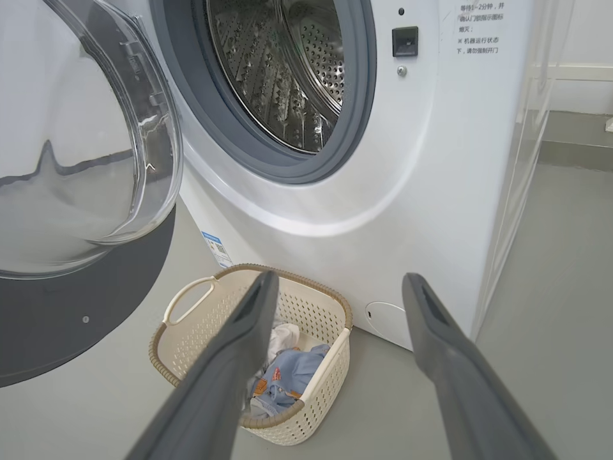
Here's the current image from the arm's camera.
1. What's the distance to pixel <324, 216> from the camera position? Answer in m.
Around 0.432 m.
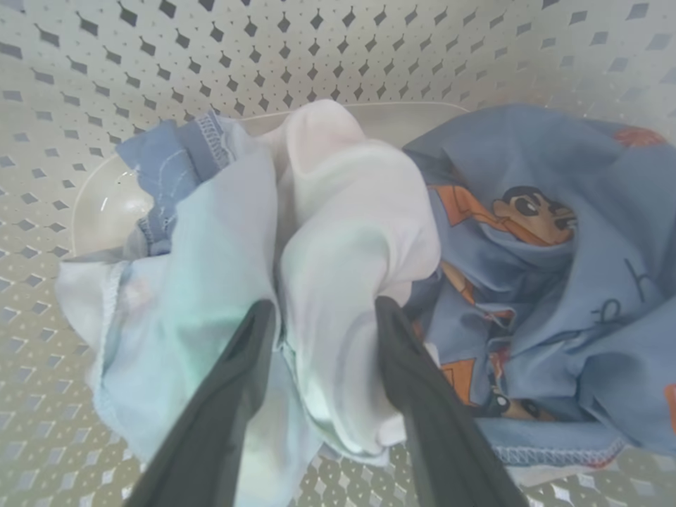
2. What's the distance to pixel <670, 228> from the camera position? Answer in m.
Around 0.091 m.
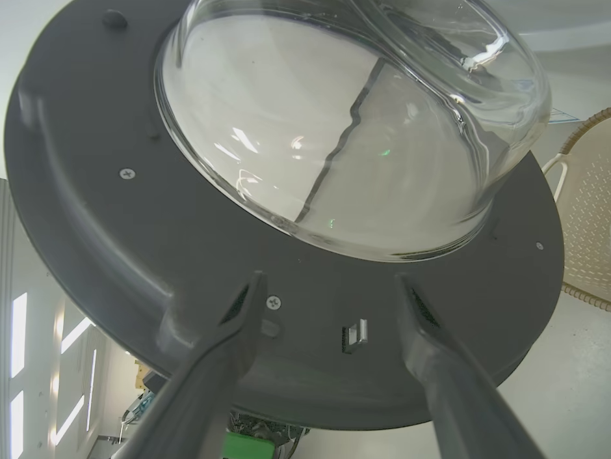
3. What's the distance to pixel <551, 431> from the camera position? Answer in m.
Around 0.431 m.
